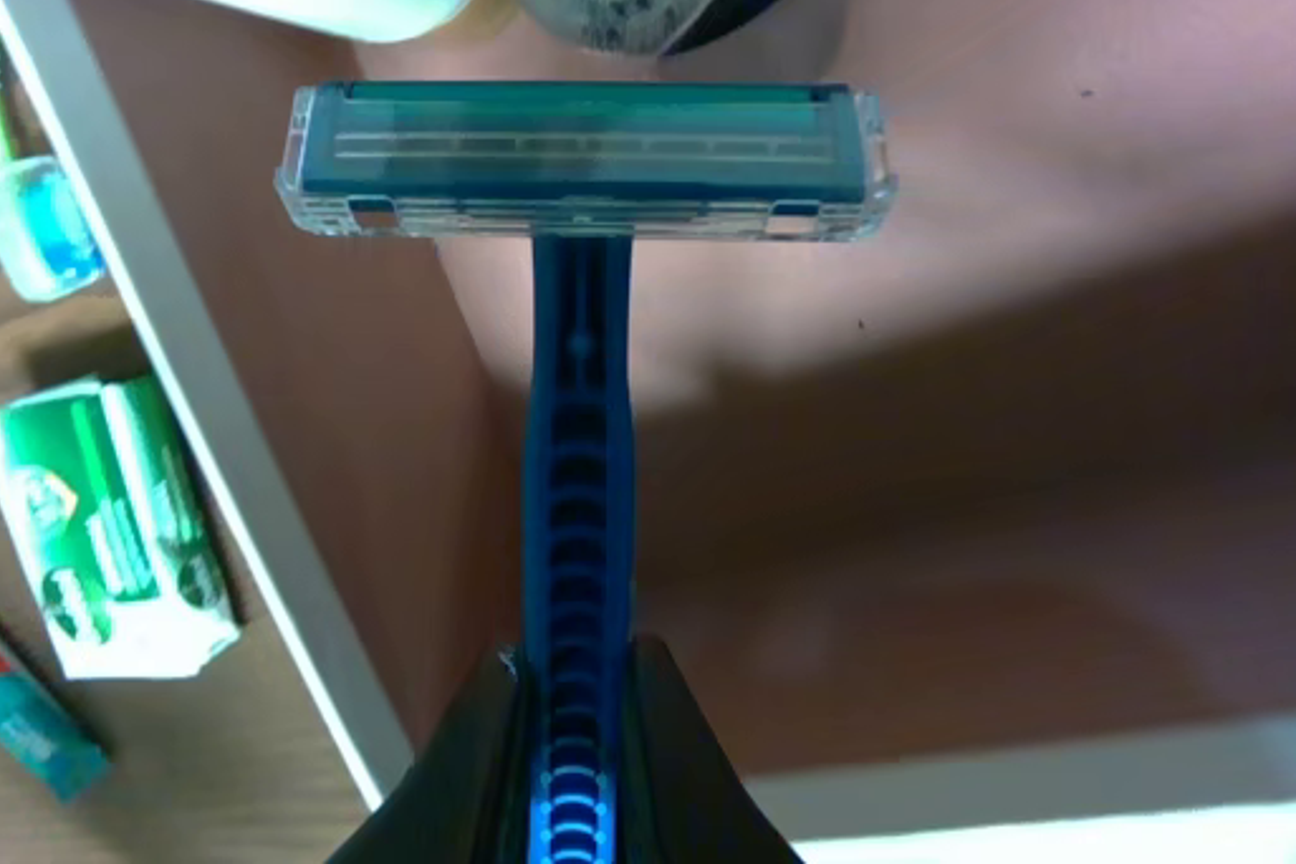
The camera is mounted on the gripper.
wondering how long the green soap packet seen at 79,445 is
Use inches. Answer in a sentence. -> At its longest, the green soap packet seen at 79,445 measures roughly 3.4 inches.
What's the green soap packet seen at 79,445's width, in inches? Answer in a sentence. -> The estimated width of the green soap packet seen at 79,445 is 2.1 inches.
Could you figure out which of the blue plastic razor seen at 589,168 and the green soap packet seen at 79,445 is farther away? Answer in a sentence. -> Measured from the camera, the farther of the blue plastic razor seen at 589,168 and the green soap packet seen at 79,445 is the green soap packet.
